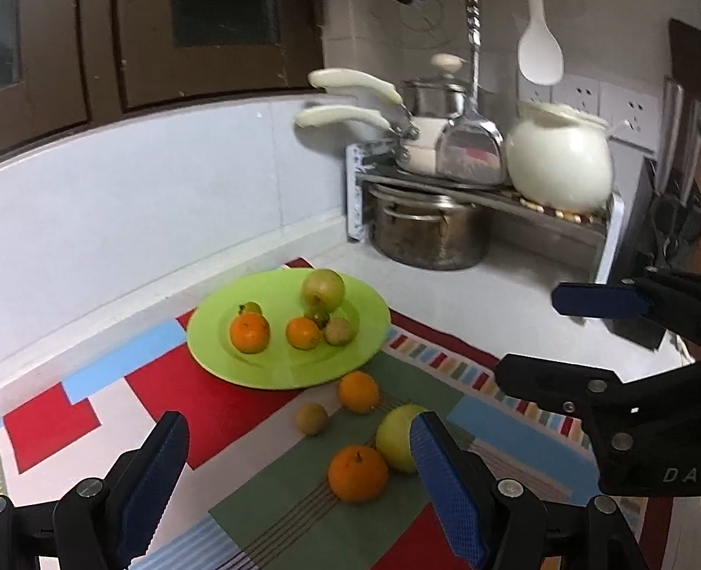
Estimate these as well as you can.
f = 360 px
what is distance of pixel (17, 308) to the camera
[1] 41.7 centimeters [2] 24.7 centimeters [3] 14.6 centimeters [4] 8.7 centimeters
2
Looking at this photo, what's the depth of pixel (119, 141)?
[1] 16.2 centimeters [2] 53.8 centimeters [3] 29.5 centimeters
3
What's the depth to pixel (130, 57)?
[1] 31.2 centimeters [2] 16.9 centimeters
1
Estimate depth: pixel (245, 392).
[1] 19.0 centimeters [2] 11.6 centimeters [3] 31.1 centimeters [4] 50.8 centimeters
3
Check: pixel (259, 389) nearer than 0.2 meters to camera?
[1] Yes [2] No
2
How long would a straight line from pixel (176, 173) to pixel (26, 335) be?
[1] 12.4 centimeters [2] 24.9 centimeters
2
